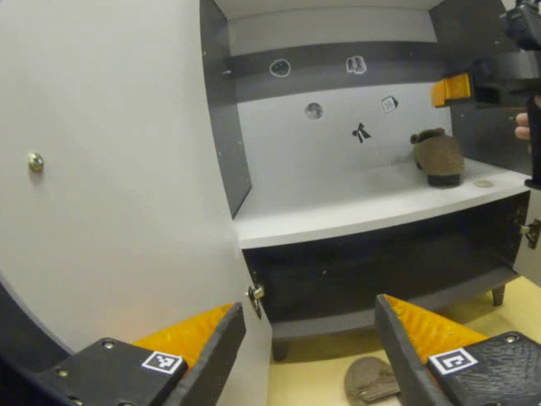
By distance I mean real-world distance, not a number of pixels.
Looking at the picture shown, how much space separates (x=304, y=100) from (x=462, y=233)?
1.633 feet

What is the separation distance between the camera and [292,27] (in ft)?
1.500

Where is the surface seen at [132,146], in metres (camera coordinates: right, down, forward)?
(-0.086, -0.036, 0.142)

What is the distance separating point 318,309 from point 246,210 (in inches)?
8.80

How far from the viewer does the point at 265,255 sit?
1.919ft

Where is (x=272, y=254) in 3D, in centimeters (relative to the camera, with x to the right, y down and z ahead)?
(0.2, 13.2, 58.2)

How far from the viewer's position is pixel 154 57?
15.8 cm

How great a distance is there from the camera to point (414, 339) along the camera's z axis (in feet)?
0.287

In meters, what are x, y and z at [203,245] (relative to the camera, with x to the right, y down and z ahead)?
(-0.060, 0.044, 0.226)

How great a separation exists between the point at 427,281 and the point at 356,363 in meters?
0.211

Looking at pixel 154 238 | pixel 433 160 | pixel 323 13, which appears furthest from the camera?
pixel 323 13

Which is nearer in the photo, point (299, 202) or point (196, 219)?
point (196, 219)

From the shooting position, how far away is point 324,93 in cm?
50.6

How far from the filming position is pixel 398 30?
1.404ft

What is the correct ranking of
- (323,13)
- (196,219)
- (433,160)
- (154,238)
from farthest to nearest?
(323,13) → (433,160) → (196,219) → (154,238)

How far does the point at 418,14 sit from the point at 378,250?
663mm

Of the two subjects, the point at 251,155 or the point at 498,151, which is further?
the point at 251,155

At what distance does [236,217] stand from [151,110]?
0.842 feet

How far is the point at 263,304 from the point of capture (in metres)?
0.445

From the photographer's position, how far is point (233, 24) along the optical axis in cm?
46.5

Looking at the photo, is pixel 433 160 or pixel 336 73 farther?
pixel 336 73

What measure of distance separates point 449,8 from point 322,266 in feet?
2.394

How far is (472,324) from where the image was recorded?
1.132ft
